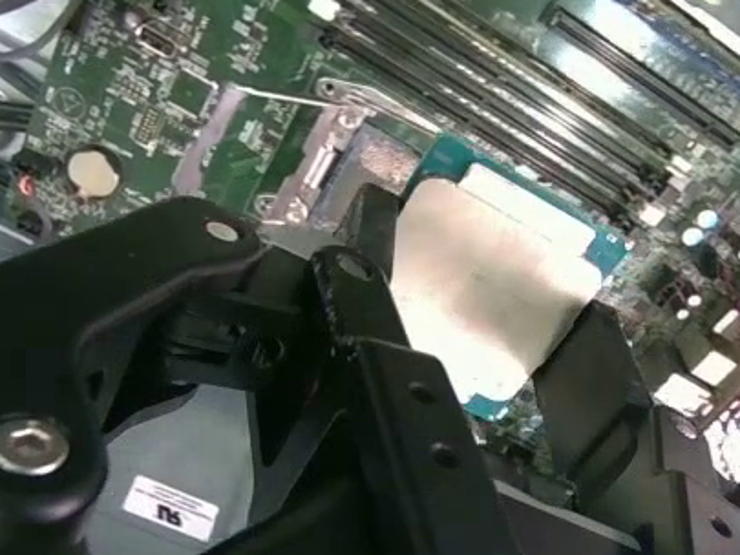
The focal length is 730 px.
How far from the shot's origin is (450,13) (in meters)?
0.272

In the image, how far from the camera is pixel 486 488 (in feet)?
0.245

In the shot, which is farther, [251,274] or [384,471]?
[251,274]

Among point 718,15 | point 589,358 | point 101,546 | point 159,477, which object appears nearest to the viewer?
point 589,358

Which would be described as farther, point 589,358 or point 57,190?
point 57,190

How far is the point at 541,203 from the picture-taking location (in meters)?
0.136

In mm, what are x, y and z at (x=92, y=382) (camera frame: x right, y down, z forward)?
(-32, 12, 86)

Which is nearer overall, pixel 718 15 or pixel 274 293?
pixel 274 293

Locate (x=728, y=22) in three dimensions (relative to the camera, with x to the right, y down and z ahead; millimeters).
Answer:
(102, -73, 201)

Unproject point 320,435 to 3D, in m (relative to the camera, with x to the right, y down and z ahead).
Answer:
(-0.006, 0.020, 0.092)

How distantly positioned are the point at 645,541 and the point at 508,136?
0.221 m

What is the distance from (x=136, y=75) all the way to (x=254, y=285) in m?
0.215

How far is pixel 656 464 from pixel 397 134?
211 mm

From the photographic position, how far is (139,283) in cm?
8.9

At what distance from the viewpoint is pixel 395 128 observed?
0.961ft

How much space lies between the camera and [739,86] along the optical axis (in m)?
0.271

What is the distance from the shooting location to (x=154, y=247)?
0.317 ft

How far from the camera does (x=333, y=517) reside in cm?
7.4

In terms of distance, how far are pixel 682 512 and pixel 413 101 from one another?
22.4 cm

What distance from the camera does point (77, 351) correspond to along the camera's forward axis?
0.075 meters

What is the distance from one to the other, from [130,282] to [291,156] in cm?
22.1

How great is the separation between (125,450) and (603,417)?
0.618 ft

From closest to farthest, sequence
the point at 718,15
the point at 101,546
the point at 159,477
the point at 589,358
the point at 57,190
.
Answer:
the point at 589,358, the point at 718,15, the point at 101,546, the point at 159,477, the point at 57,190
